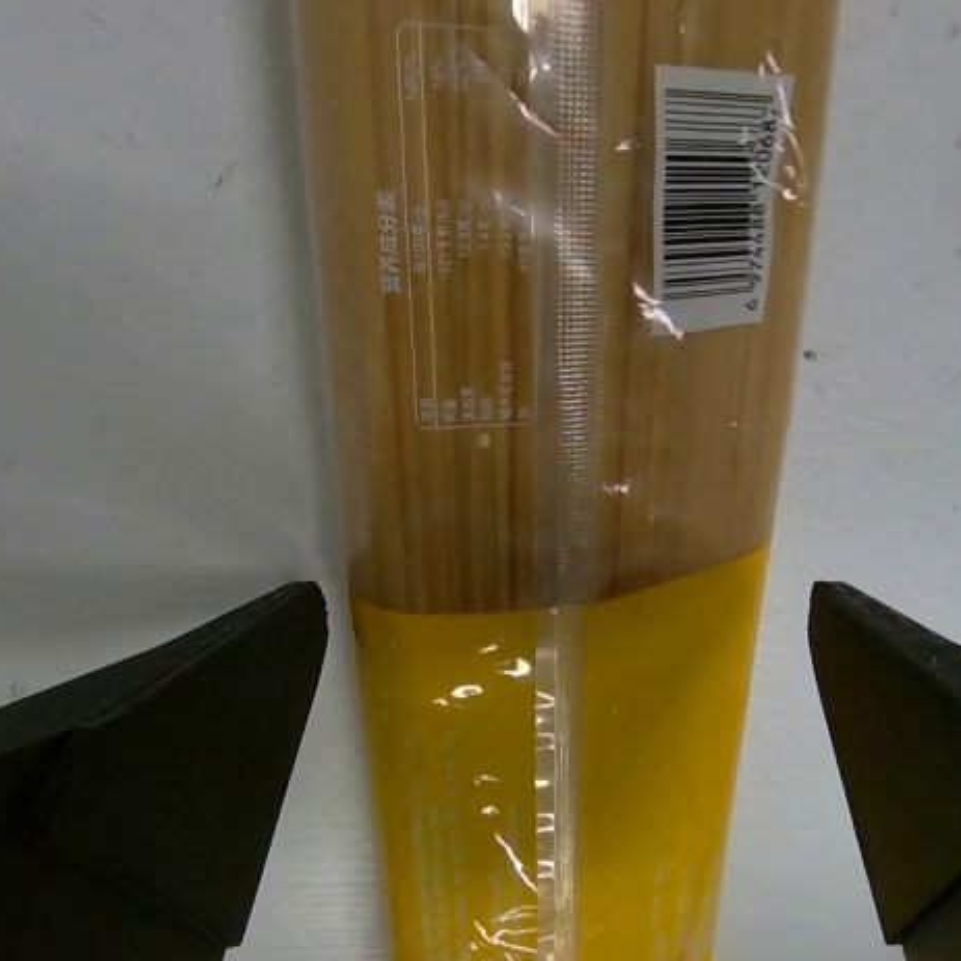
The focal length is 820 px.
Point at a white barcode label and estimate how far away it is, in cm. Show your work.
Position in the image: (723, 119)
Opposite edges: (720, 327), (725, 72)
Size in pixels = sqrt((725 - 720)^2 + (327 - 72)^2) = 255 px
Real size: about 3.7 cm
Distance = focal length * real size / size in pixels = 820 * 3.7 / 255 = 11.9 cm
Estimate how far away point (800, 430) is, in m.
0.170
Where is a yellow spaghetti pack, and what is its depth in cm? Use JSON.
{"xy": [561, 187], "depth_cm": 11.2}
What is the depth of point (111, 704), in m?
0.089
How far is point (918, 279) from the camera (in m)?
0.164
